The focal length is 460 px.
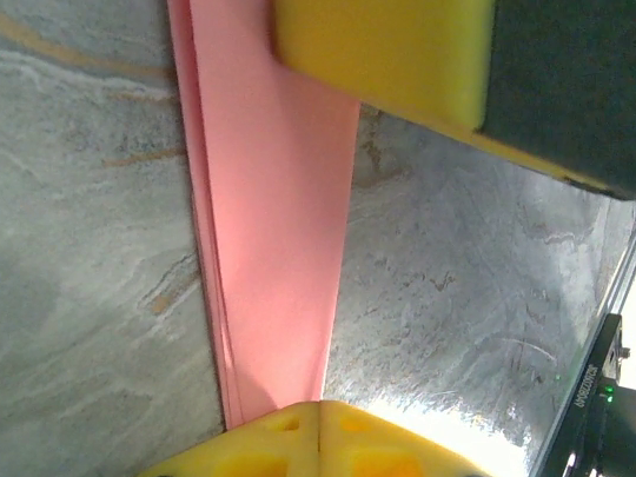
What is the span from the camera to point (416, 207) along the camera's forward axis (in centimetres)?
12.8

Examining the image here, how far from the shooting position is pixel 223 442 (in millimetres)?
72

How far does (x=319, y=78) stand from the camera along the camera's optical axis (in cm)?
7.7

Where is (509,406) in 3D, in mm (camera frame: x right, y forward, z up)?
(85, 203, -75)

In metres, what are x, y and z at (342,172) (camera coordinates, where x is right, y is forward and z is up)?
(0.005, 0.100, 0.014)

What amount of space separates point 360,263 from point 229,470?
55 mm

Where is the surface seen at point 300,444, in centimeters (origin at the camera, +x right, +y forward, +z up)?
(-0.3, 7.1, -3.2)

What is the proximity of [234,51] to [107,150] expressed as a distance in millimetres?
28

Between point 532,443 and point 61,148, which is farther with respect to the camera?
point 532,443

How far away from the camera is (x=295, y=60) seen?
78 mm

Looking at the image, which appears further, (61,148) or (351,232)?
(351,232)

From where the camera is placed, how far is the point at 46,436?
5.8 cm

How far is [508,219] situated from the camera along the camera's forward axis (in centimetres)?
18.4

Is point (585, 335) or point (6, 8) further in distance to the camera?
point (585, 335)

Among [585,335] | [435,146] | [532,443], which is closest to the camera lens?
[435,146]

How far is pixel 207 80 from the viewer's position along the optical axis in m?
0.073

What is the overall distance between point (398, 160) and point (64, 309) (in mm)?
85

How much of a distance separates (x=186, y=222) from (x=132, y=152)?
0.53 inches

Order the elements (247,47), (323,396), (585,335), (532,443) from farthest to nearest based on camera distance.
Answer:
1. (585,335)
2. (532,443)
3. (323,396)
4. (247,47)

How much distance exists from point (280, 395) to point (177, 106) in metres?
0.057

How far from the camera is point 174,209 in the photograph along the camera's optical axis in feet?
0.233

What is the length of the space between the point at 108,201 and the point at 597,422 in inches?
13.05

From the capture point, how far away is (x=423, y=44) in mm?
62
